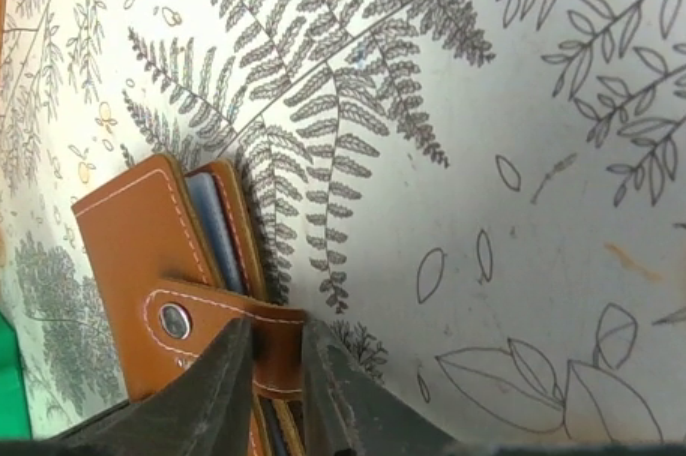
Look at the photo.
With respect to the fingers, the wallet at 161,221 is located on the left.
